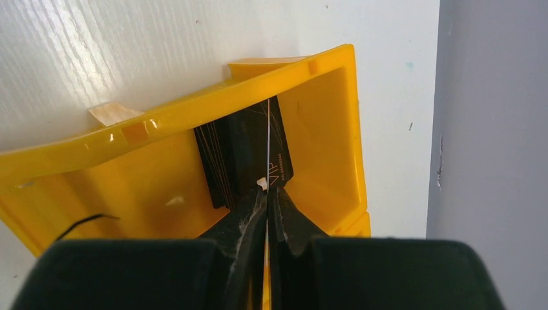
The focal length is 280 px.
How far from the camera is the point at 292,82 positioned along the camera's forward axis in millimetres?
133

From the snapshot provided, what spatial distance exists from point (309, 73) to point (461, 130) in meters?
0.422

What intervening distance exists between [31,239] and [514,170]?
21.51 inches

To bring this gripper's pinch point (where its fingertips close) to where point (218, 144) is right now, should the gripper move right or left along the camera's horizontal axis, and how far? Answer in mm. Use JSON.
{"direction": "left", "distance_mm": 35}

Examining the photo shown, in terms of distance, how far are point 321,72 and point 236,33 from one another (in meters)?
0.084

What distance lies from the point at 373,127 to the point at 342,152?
16.8 centimetres

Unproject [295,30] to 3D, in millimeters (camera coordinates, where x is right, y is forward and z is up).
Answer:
(20, 228, 101)

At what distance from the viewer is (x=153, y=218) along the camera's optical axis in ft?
0.603

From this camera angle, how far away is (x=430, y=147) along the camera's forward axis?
44.9 centimetres

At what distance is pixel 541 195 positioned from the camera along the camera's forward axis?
394 mm

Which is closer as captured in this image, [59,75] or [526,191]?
[59,75]

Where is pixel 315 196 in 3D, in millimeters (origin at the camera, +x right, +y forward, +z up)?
(34, 216, -33)

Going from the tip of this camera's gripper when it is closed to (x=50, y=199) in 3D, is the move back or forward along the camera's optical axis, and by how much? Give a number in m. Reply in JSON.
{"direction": "back", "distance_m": 0.037}

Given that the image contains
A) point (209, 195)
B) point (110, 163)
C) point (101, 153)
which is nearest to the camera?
point (101, 153)

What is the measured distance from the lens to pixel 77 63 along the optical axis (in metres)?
0.143

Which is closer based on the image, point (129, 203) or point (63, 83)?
point (63, 83)

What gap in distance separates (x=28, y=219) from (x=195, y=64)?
0.121 meters

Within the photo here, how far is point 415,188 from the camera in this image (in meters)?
0.446

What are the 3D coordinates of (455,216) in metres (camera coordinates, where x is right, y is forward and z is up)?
(0.336, 0.506, -0.115)

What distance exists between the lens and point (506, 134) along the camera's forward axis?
1.315 ft

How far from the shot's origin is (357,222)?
0.198m

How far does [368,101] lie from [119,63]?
9.85 inches

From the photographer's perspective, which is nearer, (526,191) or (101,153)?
(101,153)

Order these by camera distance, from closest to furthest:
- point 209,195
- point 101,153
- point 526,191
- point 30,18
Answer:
point 101,153 < point 30,18 < point 209,195 < point 526,191

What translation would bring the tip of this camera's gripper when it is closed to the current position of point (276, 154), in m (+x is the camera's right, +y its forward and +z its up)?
(0.006, 0.074, 0.018)

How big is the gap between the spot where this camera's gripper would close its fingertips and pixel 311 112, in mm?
67

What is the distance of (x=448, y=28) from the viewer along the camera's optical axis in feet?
1.310
